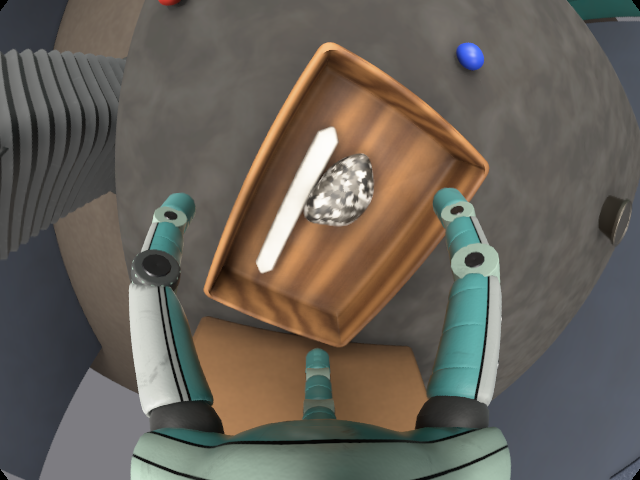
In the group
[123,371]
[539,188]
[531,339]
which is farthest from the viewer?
[123,371]

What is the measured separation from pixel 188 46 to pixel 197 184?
131 millimetres

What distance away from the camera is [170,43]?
12.9cm

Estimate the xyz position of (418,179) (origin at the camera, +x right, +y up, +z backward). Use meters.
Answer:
(0.087, 0.053, -0.192)

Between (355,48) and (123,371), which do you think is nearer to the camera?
(355,48)

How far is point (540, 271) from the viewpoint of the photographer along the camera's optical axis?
0.851ft

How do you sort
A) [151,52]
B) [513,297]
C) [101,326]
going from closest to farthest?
[151,52] < [513,297] < [101,326]

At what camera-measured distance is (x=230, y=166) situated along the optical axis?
189 mm

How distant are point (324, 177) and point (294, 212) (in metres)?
0.038

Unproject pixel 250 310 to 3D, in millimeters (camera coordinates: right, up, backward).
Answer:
(-63, -64, -203)

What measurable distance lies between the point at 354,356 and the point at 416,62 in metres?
0.322

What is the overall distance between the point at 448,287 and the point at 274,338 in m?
0.223

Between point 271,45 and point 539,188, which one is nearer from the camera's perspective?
point 271,45

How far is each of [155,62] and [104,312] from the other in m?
2.200

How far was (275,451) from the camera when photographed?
0.020m

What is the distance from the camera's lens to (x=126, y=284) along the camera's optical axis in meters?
1.194

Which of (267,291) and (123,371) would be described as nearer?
(267,291)

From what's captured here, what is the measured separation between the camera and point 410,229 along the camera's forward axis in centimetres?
21.0

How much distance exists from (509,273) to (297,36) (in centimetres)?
37.0

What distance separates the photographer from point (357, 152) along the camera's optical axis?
0.181 meters

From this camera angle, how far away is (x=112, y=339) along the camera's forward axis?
152.5 centimetres

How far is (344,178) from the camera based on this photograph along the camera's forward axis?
17.3cm

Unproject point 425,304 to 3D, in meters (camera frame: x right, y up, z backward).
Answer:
(0.132, -0.081, -0.270)
